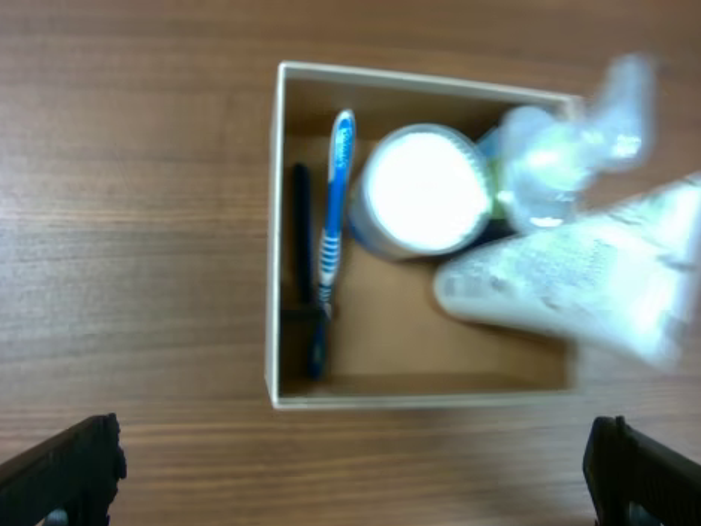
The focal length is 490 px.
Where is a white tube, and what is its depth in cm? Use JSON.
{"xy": [588, 282], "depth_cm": 20.3}
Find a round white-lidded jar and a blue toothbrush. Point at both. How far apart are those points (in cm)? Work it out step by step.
Round white-lidded jar: at (419, 209), depth ≈ 29.2 cm
Blue toothbrush: at (343, 128), depth ≈ 30.9 cm
Difference across the image ≈ 7.1 cm
Depth difference = 30.9 − 29.2 = 1.7 cm
Total distance = √(difference across the image² + depth difference²) = √(7.1² + 1.7²) = 7.3 cm
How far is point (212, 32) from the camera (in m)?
0.36
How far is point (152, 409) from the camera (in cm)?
32.9
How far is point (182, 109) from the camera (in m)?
0.35
